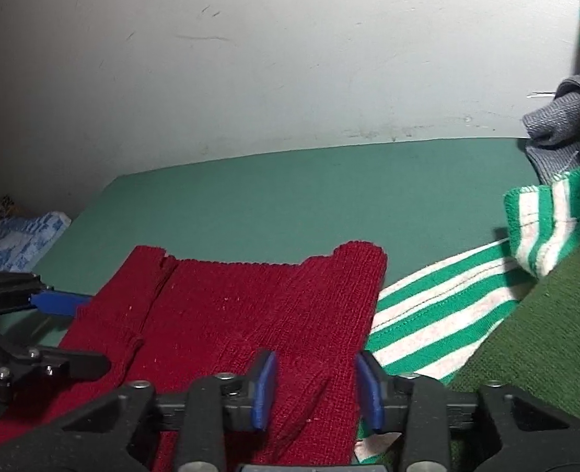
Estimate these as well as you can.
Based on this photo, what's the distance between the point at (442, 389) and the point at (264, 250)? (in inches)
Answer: 7 inches
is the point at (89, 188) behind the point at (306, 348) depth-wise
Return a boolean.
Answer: true
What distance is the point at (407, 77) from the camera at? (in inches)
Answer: 11 inches
